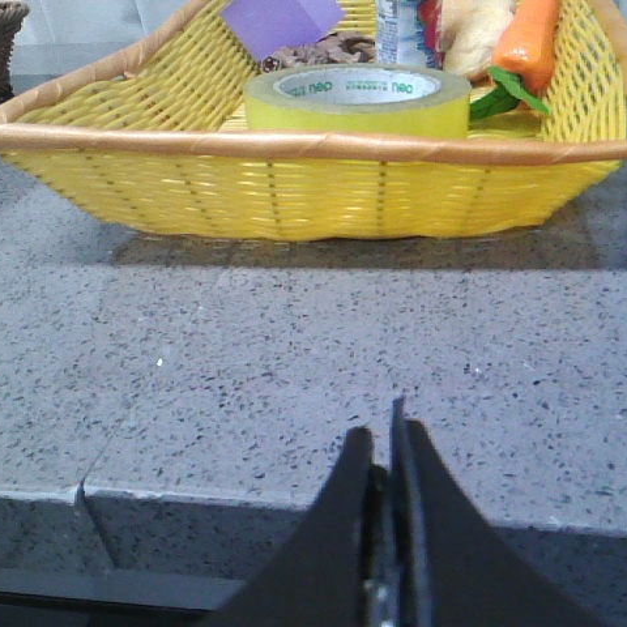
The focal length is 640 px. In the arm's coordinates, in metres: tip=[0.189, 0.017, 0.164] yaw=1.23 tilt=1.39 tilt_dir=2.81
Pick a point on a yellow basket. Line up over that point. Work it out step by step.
Yellow basket: at (314, 191)
Going straight down, the gripper lands: below the image
Offset right in the image ≈ -0.030 m
Offset up in the image ≈ 0.177 m
Image right, in the arm's axes = (cos(yaw), sin(yaw)) = (cos(1.23), sin(1.23)) = (0.334, 0.942)
Image up, in the arm's axes = (-sin(yaw), cos(yaw)) = (-0.942, 0.334)
Move = offset right × image right + offset up × image up = -0.030 × (0.334, 0.942) + 0.177 × (-0.942, 0.334) = (-0.177, 0.031) m
Target = tip + move = (0.189, 0.017) + (-0.177, 0.031) = (0.012, 0.048) m
Distance to move = √((-0.177)² + 0.031²) = 0.180 m
Already lined up (within 0.02 m)? 0.180 ≥ 0.02, so no
